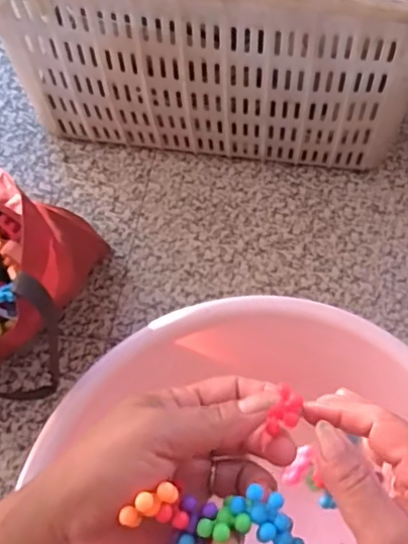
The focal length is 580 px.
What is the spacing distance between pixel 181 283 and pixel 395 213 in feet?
1.260

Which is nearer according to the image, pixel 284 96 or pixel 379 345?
pixel 379 345

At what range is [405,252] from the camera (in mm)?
918

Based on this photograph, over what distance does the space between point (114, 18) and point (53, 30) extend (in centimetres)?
10.2

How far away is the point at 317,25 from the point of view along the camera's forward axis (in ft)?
2.389

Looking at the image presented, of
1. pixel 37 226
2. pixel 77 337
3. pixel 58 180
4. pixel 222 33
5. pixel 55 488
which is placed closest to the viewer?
pixel 55 488

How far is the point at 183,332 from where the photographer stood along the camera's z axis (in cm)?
69.5

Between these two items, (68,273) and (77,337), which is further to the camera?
(77,337)

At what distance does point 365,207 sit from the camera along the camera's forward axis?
966 millimetres

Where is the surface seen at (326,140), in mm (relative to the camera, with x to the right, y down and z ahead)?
(202, -216, 919)

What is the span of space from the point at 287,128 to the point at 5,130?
52.3 centimetres

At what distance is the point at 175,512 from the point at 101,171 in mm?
826

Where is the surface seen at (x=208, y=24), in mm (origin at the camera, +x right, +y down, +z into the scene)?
(7, -327, 752)

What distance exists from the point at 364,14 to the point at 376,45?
68 millimetres

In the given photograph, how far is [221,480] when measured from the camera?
31.0cm

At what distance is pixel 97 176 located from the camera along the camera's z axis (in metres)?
1.025

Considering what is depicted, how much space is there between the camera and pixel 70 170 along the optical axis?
1.034 meters

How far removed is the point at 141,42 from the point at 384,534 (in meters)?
0.726

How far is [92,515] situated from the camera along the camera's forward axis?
26.3cm

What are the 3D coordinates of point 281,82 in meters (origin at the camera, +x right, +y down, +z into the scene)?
(0.112, -0.275, 0.815)

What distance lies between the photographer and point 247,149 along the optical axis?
3.233 ft

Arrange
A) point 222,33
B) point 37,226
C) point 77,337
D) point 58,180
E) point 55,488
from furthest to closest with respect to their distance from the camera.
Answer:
point 58,180
point 77,337
point 222,33
point 37,226
point 55,488

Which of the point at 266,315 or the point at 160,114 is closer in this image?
the point at 266,315
